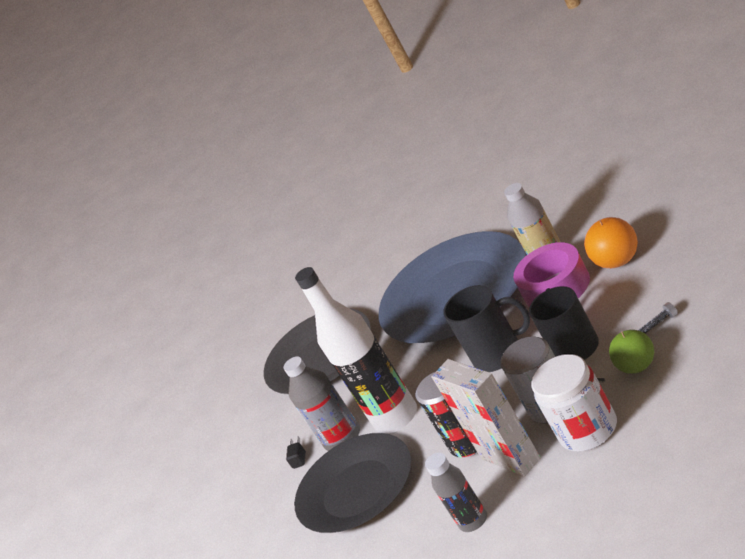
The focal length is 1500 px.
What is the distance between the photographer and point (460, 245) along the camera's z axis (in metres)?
2.579

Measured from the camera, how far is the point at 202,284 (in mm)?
2919

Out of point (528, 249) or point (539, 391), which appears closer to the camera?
point (539, 391)

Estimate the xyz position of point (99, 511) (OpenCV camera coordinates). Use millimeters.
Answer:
(-454, 386, 2504)

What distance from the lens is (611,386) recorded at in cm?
215.3

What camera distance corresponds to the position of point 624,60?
2.820m

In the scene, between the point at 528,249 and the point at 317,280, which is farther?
the point at 528,249

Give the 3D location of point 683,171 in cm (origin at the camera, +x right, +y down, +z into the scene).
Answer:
(51.0, -17.6, 246.6)

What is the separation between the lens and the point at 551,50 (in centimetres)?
298.1

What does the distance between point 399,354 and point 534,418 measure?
13.94 inches

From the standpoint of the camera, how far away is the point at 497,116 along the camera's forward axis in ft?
9.454

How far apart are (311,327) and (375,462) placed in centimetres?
40.6

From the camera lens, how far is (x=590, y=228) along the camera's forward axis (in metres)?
2.341

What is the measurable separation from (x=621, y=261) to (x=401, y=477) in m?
0.484

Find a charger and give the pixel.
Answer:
(296, 454)

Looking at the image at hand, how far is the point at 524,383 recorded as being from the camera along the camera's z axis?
2.107 m

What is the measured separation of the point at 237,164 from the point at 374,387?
111.1 centimetres

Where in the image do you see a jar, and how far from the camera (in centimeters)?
(573, 403), 202.0 centimeters

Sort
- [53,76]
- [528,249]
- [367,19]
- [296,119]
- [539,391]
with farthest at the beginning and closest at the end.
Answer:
[53,76] → [367,19] → [296,119] → [528,249] → [539,391]
